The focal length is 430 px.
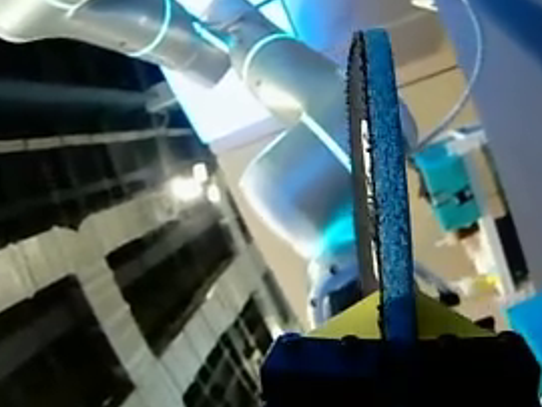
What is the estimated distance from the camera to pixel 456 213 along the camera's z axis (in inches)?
62.33

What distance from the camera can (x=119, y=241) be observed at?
5629 mm

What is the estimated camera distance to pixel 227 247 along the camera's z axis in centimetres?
776.8

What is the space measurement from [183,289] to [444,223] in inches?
213.94

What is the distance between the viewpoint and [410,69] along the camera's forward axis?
2085 millimetres

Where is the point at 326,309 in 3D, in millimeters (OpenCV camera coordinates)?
(40, 85, 332)

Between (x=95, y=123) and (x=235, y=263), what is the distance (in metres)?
3.505

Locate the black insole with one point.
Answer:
[378, 161]

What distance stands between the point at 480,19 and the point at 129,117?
649.8cm

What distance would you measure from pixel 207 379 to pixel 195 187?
3.207 metres

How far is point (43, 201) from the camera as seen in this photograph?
15.164 ft

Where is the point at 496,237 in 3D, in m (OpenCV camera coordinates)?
(0.921, 0.167, 1.589)

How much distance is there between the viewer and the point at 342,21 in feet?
6.395

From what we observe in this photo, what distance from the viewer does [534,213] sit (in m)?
0.699

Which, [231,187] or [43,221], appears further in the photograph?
[43,221]

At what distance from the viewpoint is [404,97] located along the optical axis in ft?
7.014

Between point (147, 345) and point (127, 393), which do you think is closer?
point (127, 393)

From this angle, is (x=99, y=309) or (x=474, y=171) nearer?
(x=474, y=171)
